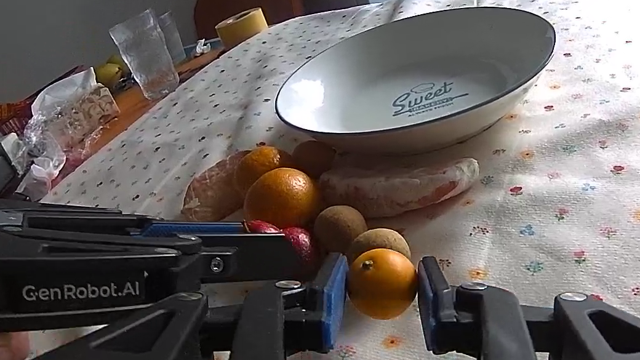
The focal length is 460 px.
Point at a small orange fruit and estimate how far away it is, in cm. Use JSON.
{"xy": [383, 280], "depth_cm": 12.5}
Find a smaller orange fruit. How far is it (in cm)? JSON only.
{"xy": [260, 161], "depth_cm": 26.3}
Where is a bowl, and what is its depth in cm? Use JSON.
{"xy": [420, 83], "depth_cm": 35.8}
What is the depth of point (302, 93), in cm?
34.8
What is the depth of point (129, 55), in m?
0.583
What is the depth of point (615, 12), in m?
0.397
